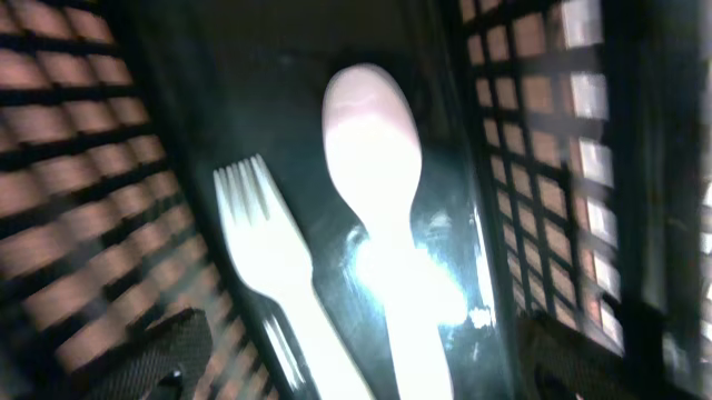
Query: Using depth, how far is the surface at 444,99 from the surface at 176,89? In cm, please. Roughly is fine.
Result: about 10 cm
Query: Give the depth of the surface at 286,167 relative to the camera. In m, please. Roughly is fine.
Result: about 0.14 m
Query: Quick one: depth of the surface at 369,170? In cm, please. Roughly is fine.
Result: about 13 cm
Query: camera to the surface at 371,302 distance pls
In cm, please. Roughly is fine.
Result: about 15 cm
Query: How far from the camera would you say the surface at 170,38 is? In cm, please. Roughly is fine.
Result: about 12 cm
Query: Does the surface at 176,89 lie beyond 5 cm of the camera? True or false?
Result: true
